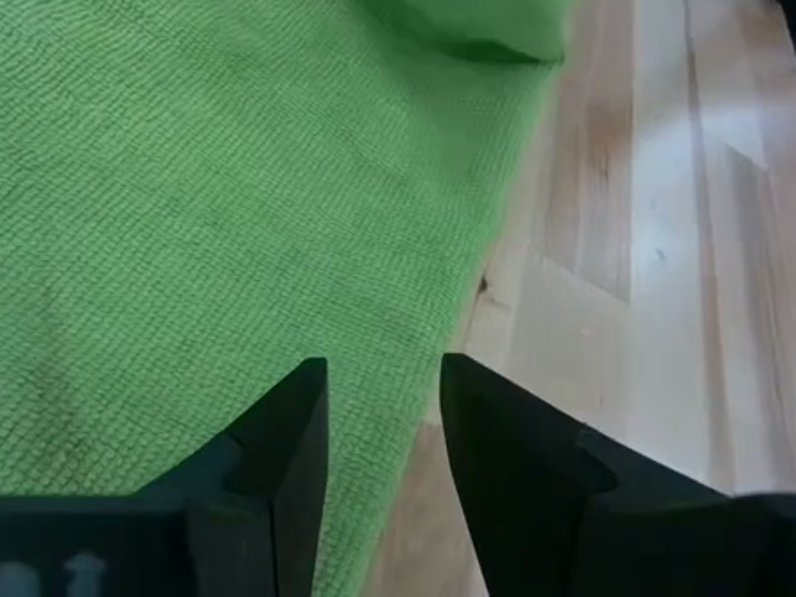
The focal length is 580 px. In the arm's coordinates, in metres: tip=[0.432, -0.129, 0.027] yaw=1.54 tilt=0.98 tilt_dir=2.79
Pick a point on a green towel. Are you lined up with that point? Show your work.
Green towel: pixel (133, 165)
Going straight down, the gripper lands at: (323, 422)
Offset right in the image ≈ -0.052 m
Offset up in the image ≈ 0.054 m
Image right, in the arm's axes = (cos(yaw), sin(yaw)) = (cos(1.54), sin(1.54)) = (0.031, 1.000)
Image up, in the arm's axes = (-sin(yaw), cos(yaw)) = (-1.000, 0.031)
Move = offset right * image right + offset up * image up = -0.052 * (0.031, 1.000) + 0.054 * (-1.000, 0.031) = (-0.056, -0.050) m
Target = tip + move = (0.432, -0.129) + (-0.056, -0.050) = (0.376, -0.179) m
Distance to move = sqrt((-0.056)^2 + (-0.050)^2) = 0.075 m
Lined up (within 0.02 m)? 0.075 >= 0.02, so no
